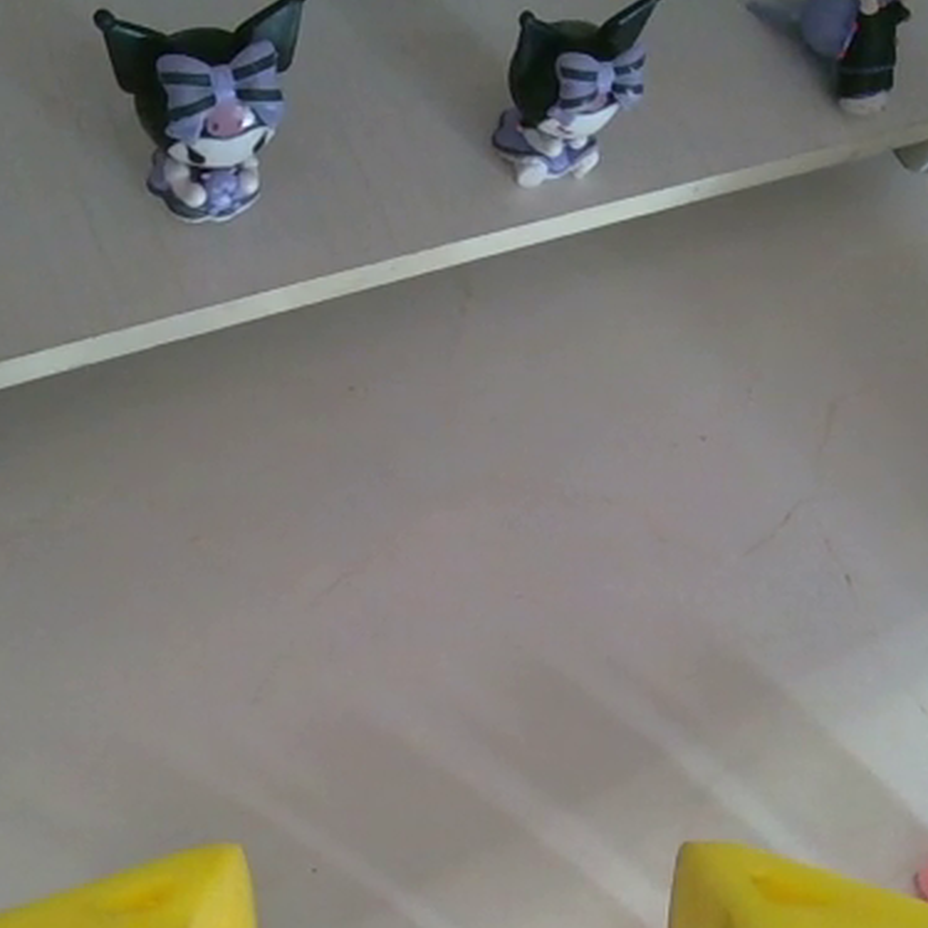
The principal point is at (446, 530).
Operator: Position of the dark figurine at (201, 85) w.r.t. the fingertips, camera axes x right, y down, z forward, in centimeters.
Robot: (-6.1, -14.4, 14.3)
